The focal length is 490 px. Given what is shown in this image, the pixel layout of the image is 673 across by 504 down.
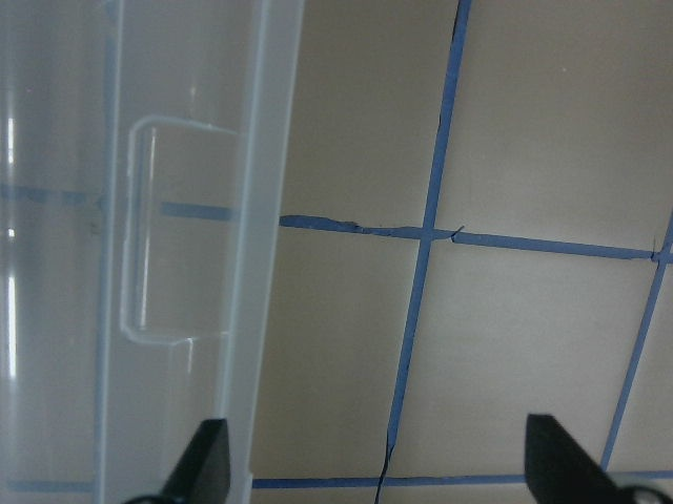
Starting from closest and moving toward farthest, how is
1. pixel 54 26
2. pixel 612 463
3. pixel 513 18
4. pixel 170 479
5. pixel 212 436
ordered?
1. pixel 170 479
2. pixel 212 436
3. pixel 54 26
4. pixel 513 18
5. pixel 612 463

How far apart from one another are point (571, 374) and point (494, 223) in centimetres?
17.4

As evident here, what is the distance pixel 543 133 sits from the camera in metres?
0.395

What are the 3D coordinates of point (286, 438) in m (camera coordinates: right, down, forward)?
(-0.049, 0.164, 0.420)

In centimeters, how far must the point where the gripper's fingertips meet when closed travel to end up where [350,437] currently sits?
29.2

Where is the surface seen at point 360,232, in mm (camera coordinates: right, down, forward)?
(14, -13, 387)

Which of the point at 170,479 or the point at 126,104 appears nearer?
the point at 170,479

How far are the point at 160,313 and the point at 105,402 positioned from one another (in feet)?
0.284

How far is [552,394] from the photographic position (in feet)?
1.507

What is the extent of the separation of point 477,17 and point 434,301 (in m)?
0.226

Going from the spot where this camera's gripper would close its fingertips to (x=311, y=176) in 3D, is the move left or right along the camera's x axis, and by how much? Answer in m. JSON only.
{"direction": "left", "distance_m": 0.035}

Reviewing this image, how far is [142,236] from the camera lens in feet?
1.177

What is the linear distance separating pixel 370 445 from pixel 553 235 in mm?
246

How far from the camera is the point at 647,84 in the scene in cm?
40.1

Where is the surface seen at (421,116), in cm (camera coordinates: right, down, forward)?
(6.0, -10.2, 37.4)

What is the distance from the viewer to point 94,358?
37.3cm

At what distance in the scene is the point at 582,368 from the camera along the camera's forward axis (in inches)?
18.03

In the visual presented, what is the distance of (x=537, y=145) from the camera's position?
0.397 m

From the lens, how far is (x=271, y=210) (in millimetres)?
371

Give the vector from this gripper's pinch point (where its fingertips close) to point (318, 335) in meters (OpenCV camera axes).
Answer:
(-0.031, 0.012, 0.243)

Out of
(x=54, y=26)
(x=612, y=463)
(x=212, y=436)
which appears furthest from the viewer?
(x=612, y=463)

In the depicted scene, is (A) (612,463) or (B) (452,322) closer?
(B) (452,322)

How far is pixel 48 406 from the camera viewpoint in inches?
14.79

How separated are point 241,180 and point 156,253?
8.4 centimetres

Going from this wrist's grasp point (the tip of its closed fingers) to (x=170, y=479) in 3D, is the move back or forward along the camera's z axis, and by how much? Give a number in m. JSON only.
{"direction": "back", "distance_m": 0.047}

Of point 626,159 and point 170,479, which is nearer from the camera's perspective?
point 170,479

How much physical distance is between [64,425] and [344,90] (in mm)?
339
